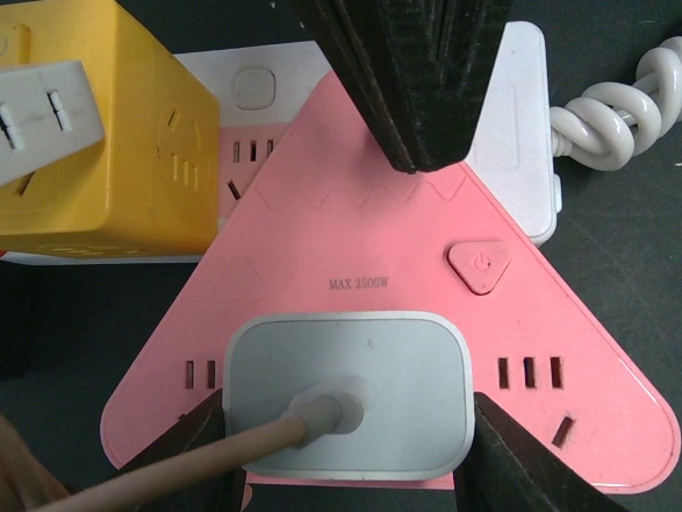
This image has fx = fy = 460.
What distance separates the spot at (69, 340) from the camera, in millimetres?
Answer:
About 200 millimetres from the camera.
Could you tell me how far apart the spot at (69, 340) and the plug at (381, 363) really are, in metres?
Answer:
Roughly 0.176 metres in a straight line.
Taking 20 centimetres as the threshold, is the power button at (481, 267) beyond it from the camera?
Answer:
no
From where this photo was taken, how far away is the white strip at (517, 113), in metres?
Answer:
The white strip at (517, 113) sits about 0.151 metres away.
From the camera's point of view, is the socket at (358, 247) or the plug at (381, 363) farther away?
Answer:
The socket is the more distant one.
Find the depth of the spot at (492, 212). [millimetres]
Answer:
That's 118 millimetres.
